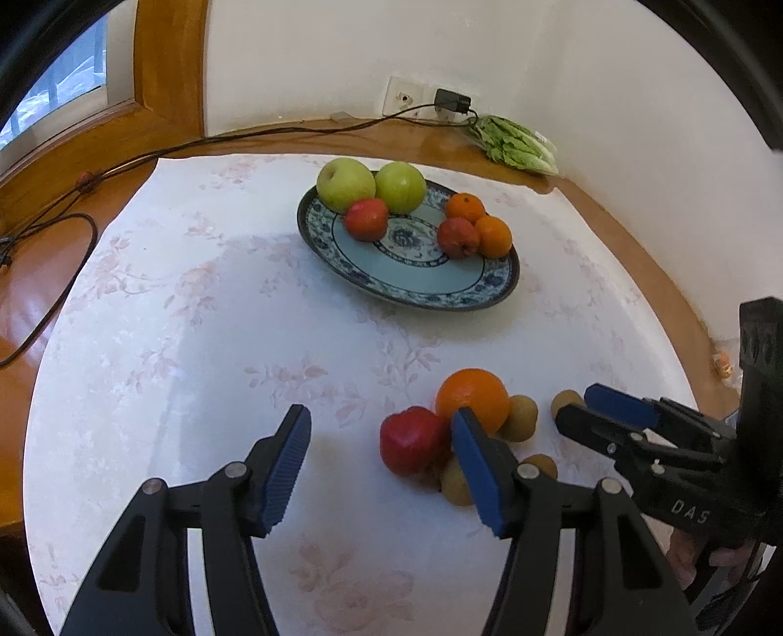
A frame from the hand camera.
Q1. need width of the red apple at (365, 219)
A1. 3.1 centimeters

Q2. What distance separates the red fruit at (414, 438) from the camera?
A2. 11.4 centimeters

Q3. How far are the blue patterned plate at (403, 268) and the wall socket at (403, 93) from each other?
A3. 48.6 centimeters

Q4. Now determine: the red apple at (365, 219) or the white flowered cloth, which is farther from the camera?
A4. The red apple

